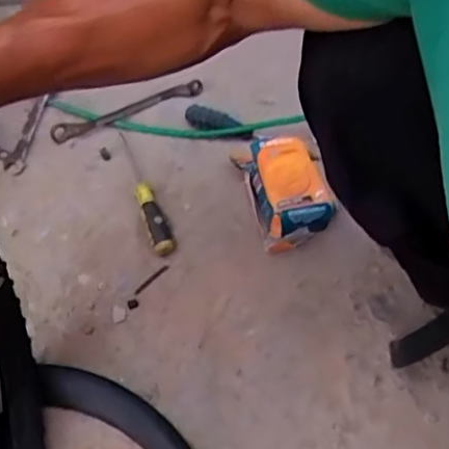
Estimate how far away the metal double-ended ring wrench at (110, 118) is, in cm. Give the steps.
Opposite edges: (50, 136), (202, 83)
True size across the view ≈ 22.8 cm
Size in the image = √((202 − 50)² + (136 − 83)²) = 161 px
Focal length ≈ 590 px
Distance from the camera = focal length × true size / size in the image = 590 × 22.8 / 161 = 83.6 cm
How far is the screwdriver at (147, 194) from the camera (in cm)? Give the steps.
Opposite edges: (121, 132), (163, 256)
True size across the view ≈ 17.0 cm
Size in the image = √((163 − 121)² + (256 − 132)²) = 131 px
Distance from the camera = focal length × true size / size in the image = 590 × 17.0 / 131 = 76.6 cm
